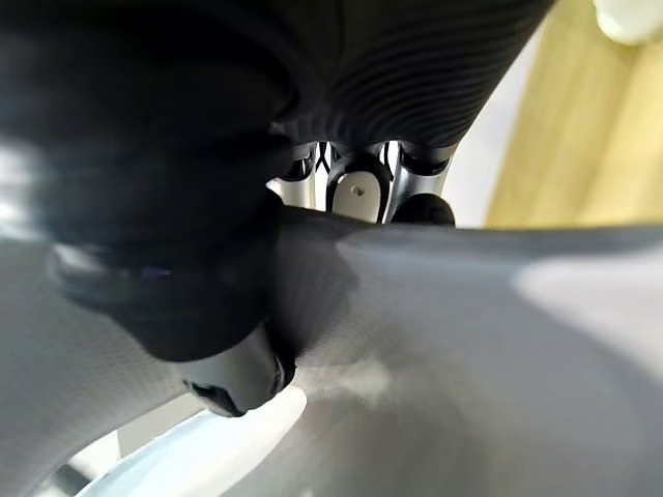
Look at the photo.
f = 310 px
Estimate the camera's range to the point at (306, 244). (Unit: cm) around 7.4 centimeters
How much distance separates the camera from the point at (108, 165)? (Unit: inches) around 1.6 inches
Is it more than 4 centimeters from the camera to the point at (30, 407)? yes
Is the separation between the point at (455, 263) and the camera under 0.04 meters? no
